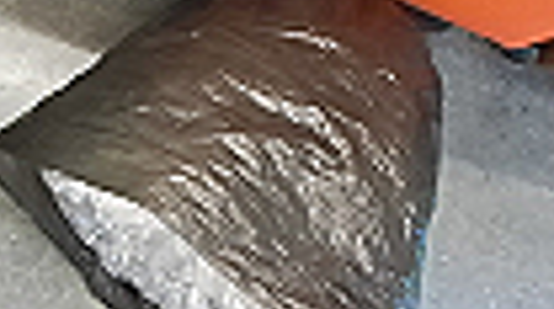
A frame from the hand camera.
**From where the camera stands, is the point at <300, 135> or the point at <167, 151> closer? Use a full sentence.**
Checking the point at <300, 135> against the point at <167, 151>, the one with less depth is the point at <167, 151>.

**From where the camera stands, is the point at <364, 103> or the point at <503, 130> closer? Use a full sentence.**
Checking the point at <364, 103> against the point at <503, 130>, the one with less depth is the point at <364, 103>.

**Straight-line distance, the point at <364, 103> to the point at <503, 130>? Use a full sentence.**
The Euclidean distance from the point at <364, 103> to the point at <503, 130> measures 47.8cm.

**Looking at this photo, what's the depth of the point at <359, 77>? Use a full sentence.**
Relative to the camera, the point at <359, 77> sits at a depth of 32.4cm.

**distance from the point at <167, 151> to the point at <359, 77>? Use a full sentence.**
The 3D distance between the point at <167, 151> and the point at <359, 77> comes to 14.5cm.

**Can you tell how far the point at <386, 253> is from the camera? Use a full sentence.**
Looking through the camera, the point at <386, 253> is about 29.1cm away.

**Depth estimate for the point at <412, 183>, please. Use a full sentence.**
In this image, the depth of the point at <412, 183> is roughly 31.8cm.

